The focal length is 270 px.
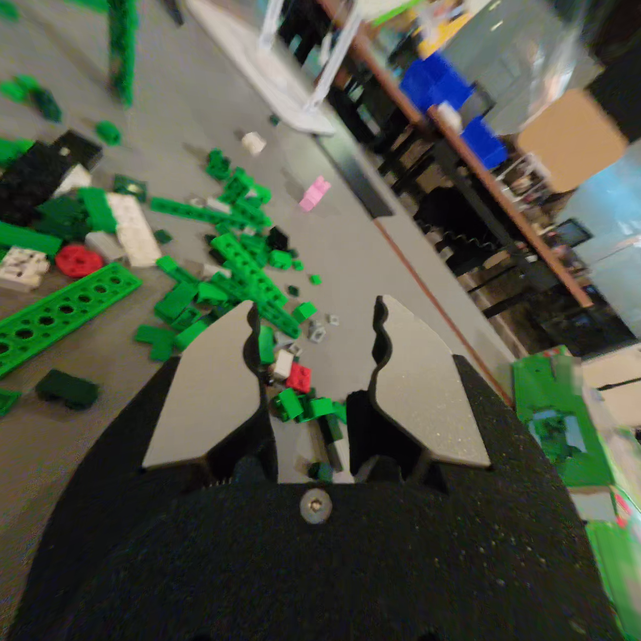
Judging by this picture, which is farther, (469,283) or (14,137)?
(469,283)

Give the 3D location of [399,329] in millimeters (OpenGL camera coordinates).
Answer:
(30, -3, -103)

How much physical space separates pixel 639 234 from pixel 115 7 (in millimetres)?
4044

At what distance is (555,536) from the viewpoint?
4.9 cm

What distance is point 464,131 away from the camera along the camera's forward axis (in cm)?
139.6

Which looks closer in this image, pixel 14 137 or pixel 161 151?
pixel 14 137

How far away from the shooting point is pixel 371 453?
0.120 meters

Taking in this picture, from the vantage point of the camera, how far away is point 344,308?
249 millimetres

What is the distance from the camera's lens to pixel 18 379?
0.099 m

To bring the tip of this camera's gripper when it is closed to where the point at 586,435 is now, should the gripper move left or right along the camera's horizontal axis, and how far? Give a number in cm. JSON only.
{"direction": "right", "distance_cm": 27.9}

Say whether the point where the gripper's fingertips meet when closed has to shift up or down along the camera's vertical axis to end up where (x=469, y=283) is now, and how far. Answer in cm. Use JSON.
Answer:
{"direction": "up", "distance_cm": 43.8}

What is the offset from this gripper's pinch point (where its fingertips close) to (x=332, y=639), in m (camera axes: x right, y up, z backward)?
(0.003, -0.053, 0.108)

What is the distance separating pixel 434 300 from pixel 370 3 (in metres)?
0.340

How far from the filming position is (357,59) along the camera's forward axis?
1.667 meters

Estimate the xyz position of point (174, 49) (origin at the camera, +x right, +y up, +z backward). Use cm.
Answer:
(-15.3, 28.4, -28.2)

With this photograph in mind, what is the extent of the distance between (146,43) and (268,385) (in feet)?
1.125

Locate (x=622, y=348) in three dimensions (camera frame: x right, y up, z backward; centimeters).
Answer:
(318.3, -29.7, -283.2)

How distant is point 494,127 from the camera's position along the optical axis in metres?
2.998

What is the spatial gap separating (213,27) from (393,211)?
1.191ft

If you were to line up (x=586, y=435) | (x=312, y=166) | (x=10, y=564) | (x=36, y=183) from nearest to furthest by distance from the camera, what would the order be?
(x=10, y=564) → (x=36, y=183) → (x=586, y=435) → (x=312, y=166)

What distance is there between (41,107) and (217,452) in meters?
0.218

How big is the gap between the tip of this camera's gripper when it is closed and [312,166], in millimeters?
292

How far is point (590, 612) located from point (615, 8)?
4.358 metres

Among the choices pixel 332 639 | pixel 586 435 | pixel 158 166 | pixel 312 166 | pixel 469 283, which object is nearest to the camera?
pixel 332 639

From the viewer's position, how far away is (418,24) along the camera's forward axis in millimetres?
292

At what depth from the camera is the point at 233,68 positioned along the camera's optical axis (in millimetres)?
352
